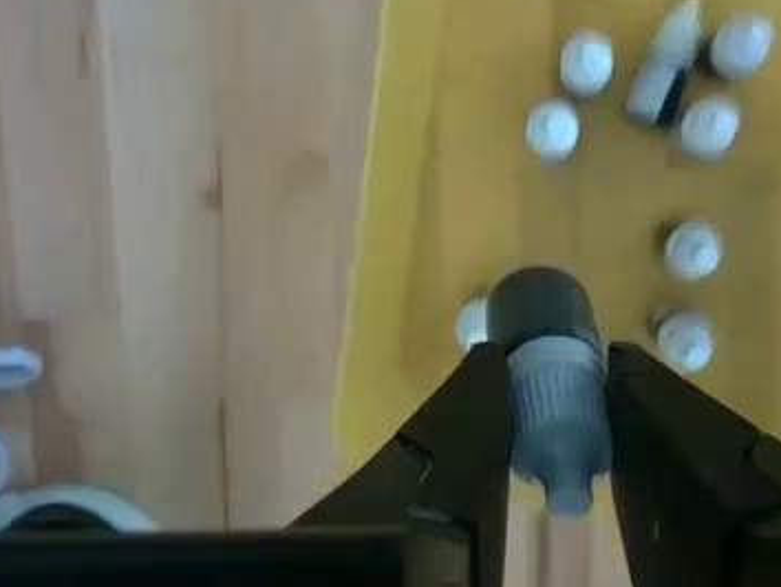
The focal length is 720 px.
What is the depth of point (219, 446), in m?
0.30
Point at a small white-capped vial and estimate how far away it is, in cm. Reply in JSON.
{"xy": [585, 56], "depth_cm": 23.6}
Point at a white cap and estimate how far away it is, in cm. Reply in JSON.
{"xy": [552, 129], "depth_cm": 23.6}
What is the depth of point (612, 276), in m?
0.28
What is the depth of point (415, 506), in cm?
6.1
